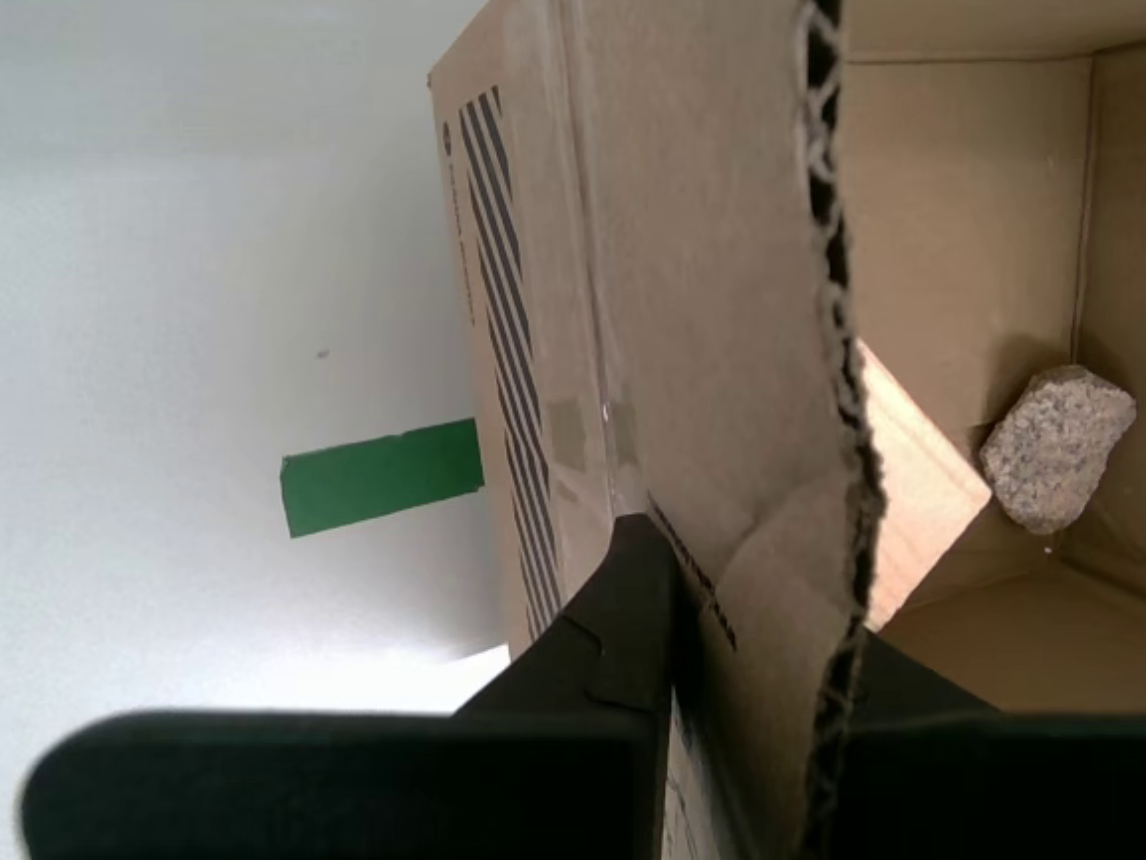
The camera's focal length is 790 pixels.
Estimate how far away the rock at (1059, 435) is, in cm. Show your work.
Real size ≈ 6.1 cm
Edges: (1009, 515), (1097, 375)
Size in pixels = sqrt((1097 - 1009)^2 + (515 - 375)^2) = 165 px
Distance = focal length * real size / size in pixels = 790 * 6.1 / 165 = 29.2 cm
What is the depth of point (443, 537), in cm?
23.5
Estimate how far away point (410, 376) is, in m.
0.219
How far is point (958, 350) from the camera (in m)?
0.286
